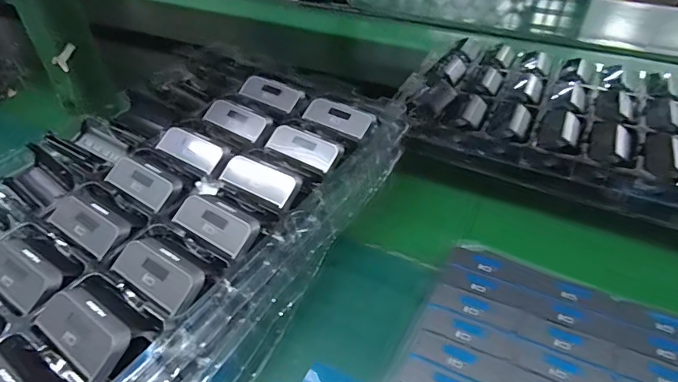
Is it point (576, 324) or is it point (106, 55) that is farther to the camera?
point (106, 55)

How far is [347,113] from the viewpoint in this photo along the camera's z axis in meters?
0.463

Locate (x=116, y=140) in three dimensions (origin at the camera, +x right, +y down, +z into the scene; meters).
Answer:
(-0.225, -0.051, 0.453)

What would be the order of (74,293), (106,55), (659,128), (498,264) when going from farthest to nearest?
(106,55), (659,128), (498,264), (74,293)

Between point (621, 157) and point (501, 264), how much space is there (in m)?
0.216

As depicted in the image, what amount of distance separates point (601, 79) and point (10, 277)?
75.7 centimetres

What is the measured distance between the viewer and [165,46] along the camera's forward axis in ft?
2.889

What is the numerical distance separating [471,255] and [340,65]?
79.2 centimetres

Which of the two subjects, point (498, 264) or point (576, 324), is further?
point (498, 264)

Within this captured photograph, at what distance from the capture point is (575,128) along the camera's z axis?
564 mm

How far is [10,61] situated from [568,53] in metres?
0.933

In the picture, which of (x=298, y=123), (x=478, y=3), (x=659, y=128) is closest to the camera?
(x=298, y=123)

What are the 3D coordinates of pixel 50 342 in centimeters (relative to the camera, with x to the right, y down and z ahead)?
(-19.1, 10.0, 29.6)

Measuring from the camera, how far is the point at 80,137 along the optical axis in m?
0.464

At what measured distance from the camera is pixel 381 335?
392 millimetres

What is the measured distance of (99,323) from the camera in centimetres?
28.9

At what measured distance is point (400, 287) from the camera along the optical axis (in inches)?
16.89

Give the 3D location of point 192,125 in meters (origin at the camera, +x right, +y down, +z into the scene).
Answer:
(-0.156, -0.070, 0.479)

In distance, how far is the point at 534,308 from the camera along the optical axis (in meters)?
0.395

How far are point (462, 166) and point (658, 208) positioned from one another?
8.76 inches

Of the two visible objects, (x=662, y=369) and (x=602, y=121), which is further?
(x=602, y=121)

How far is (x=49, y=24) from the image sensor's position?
0.438 m

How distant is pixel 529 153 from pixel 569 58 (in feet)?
0.919
